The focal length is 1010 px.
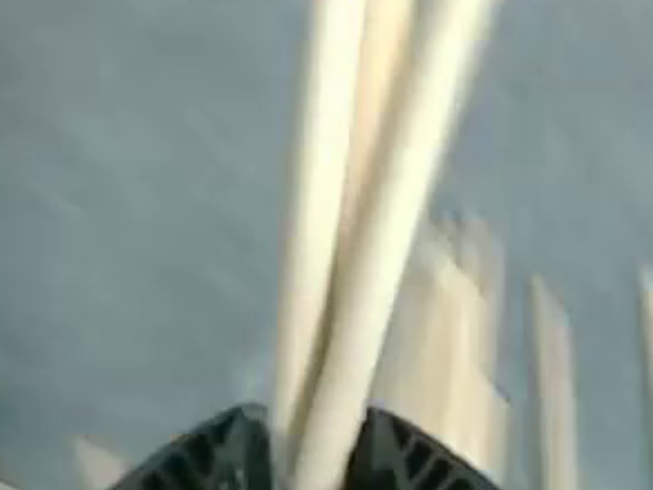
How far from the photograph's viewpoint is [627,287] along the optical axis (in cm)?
35.9

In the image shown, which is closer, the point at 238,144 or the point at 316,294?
the point at 316,294

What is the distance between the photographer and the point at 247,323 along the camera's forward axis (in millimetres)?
358

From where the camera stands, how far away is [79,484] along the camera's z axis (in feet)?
1.086

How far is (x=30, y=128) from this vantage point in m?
0.410

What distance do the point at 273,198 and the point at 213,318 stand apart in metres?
0.055

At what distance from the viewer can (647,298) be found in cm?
35.6

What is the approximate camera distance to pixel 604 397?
0.337m

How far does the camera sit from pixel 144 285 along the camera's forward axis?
0.369m

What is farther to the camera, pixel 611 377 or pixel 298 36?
pixel 298 36

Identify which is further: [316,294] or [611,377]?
[611,377]

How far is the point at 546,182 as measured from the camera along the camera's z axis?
0.385 metres

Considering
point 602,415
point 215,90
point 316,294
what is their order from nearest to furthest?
point 316,294, point 602,415, point 215,90

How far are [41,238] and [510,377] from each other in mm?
181

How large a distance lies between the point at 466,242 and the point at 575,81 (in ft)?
0.298

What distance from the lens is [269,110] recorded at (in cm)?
40.8

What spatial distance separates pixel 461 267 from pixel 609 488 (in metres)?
0.094

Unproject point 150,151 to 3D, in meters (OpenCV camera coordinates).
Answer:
(-0.069, -0.037, 0.400)

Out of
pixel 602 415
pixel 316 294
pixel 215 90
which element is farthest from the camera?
pixel 215 90

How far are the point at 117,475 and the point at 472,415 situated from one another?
0.119 meters

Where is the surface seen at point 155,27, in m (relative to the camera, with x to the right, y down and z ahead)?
(-0.072, -0.092, 0.433)

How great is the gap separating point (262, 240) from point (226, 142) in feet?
0.159

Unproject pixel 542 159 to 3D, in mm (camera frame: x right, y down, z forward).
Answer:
(84, -33, 390)
